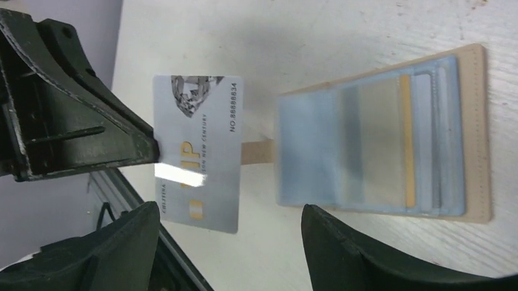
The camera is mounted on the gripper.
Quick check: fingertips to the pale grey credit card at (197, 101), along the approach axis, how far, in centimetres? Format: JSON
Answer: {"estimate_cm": 5.6}
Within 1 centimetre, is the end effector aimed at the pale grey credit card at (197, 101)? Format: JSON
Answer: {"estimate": false}
